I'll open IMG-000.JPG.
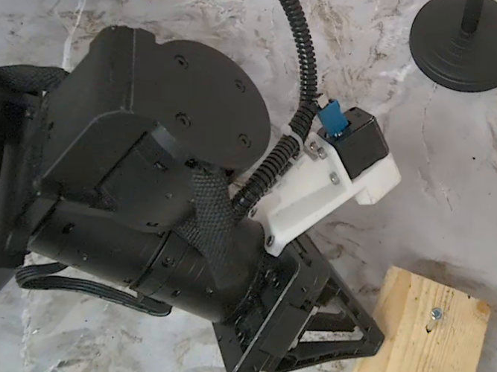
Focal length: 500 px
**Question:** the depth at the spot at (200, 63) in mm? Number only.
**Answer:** 216

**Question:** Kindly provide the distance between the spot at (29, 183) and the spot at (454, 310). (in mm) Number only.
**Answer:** 262

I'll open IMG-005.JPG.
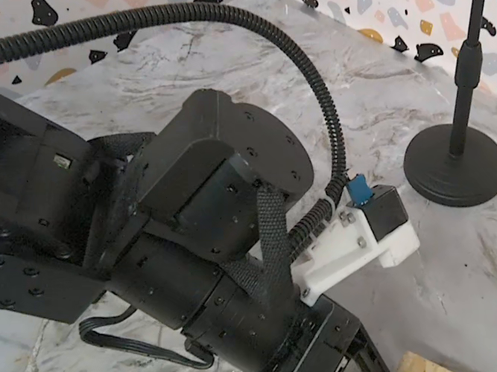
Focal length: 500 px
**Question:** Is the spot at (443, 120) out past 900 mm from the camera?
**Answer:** No.

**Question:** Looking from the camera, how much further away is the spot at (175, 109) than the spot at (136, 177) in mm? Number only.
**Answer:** 410

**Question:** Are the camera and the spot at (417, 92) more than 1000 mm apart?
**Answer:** No.

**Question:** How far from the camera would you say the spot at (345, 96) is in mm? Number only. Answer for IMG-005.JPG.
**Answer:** 647

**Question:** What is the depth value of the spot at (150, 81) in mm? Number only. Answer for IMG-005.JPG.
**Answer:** 736

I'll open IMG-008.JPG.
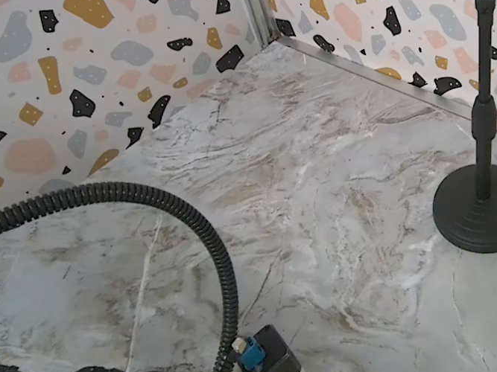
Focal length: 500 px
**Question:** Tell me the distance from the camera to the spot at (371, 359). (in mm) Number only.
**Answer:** 471

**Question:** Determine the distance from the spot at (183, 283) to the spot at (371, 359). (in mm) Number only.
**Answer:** 235

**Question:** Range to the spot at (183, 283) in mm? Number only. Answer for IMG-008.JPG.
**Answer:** 610

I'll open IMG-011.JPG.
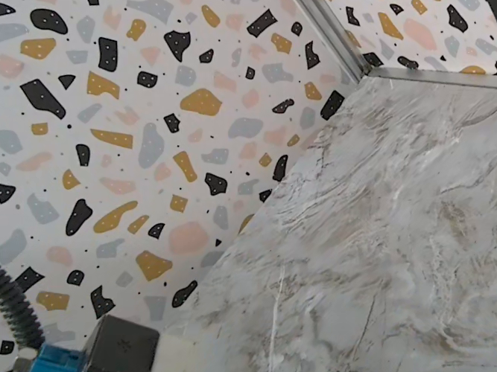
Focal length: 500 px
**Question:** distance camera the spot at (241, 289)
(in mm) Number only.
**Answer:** 753

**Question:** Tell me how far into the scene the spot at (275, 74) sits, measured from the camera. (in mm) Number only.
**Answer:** 892

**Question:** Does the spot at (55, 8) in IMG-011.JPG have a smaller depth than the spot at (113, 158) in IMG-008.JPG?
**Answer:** Yes.

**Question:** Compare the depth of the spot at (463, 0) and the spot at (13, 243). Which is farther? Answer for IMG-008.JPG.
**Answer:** spot at (13, 243)

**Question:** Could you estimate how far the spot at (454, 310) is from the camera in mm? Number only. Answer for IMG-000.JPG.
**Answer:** 333

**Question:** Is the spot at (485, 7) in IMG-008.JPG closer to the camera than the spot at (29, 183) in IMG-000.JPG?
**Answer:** No.

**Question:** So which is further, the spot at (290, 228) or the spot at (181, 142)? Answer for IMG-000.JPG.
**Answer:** spot at (290, 228)

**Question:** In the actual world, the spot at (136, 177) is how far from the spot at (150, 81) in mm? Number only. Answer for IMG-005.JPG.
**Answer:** 488

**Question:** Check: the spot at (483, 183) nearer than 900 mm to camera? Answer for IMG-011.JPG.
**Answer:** Yes.

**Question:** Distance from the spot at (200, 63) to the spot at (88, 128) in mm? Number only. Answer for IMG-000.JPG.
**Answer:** 51

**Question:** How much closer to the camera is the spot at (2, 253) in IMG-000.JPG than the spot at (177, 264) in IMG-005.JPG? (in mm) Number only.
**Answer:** 61

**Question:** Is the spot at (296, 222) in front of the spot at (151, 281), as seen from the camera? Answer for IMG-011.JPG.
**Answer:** Yes.

